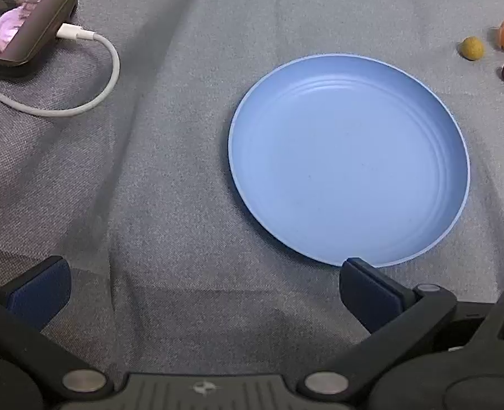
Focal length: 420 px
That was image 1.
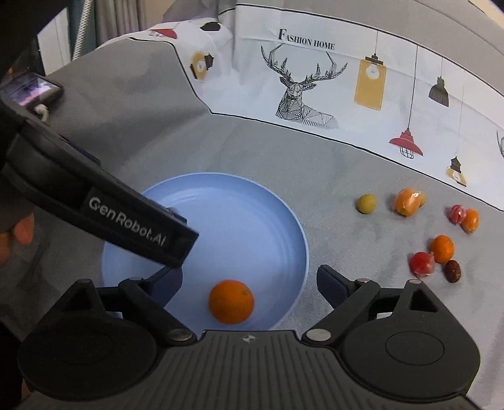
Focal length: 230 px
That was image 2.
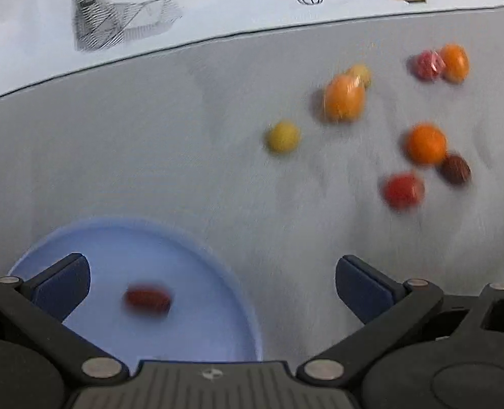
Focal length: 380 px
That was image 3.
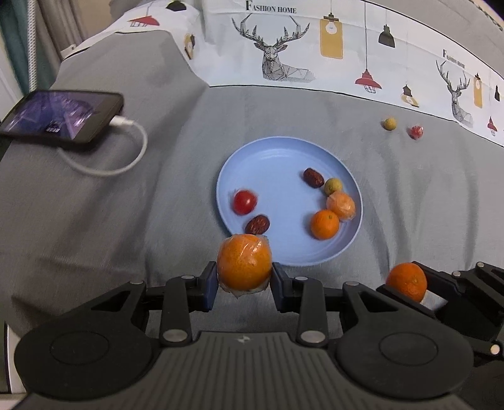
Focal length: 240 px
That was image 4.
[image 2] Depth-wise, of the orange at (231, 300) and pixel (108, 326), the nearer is pixel (108, 326).
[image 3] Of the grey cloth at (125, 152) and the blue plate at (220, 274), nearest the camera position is the blue plate.
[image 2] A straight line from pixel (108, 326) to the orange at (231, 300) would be 13.1 centimeters long.
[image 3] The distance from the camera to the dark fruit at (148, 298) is 24.5 centimeters.
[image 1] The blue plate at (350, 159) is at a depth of 33.3 centimeters.
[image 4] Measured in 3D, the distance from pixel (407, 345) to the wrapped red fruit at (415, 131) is 52.1 centimeters.
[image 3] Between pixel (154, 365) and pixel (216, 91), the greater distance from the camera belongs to pixel (216, 91).
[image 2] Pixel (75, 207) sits 6.0 centimeters from the camera.
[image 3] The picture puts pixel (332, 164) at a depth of 30.9 centimeters.
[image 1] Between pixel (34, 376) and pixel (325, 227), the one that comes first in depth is pixel (34, 376).
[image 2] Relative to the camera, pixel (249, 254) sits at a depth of 23.1 centimeters.
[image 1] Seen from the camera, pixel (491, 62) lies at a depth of 38.6 centimeters.
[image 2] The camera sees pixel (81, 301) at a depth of 7.0 centimeters.
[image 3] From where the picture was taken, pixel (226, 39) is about 36.7 centimeters away.
